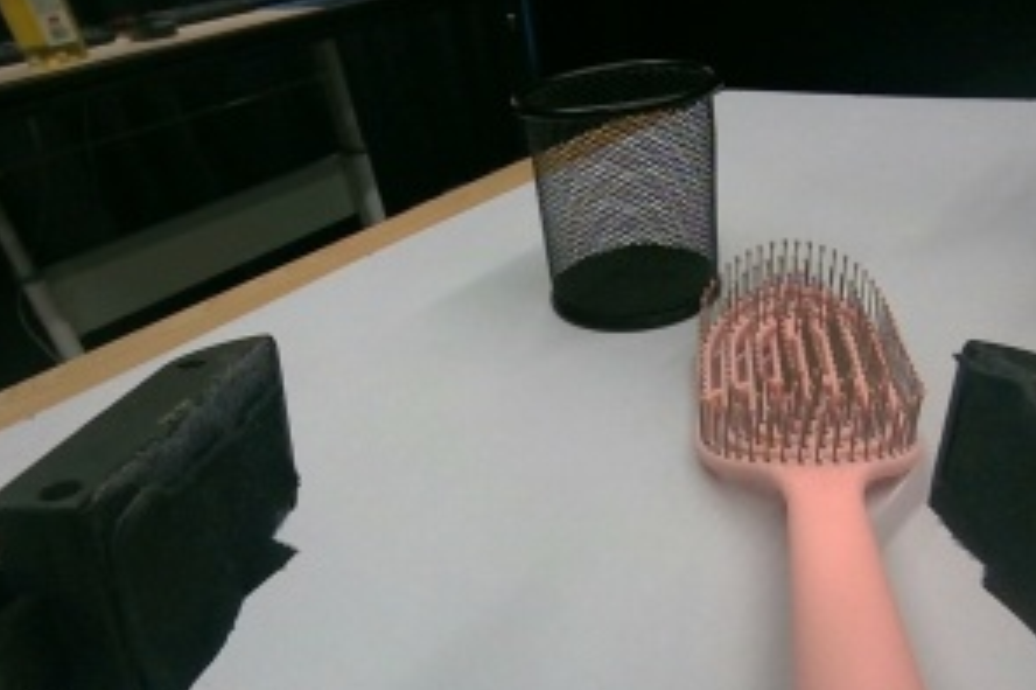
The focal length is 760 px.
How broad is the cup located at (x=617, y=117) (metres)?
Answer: approximately 0.076 m
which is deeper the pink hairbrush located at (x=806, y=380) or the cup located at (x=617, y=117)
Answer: the cup
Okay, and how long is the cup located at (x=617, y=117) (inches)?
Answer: approximately 5.1 in
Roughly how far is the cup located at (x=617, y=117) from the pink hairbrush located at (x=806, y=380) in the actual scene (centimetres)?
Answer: approximately 12.6 cm
